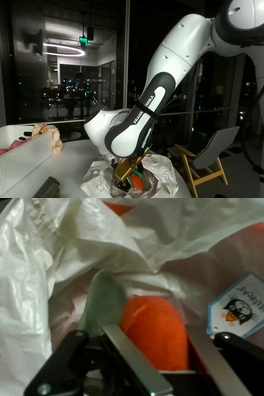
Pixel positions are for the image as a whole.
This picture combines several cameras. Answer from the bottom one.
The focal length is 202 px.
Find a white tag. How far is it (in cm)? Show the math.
Pixel: (244, 305)
Edges: (225, 291), (256, 330)
Apparent size = √((256 − 225)² + (330 − 291)²) = 50 px
True size ≈ 3.7 cm
Distance from the camera = focal length × true size / apparent size = 202 × 3.7 / 50 = 14.9 cm
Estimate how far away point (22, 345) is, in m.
0.146
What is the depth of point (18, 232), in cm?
17.9
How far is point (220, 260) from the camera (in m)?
0.158
